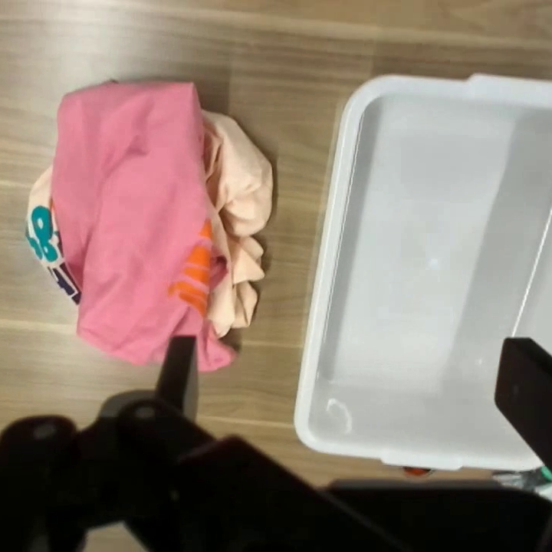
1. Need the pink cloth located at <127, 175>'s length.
265 mm
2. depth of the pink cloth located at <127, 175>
487 mm
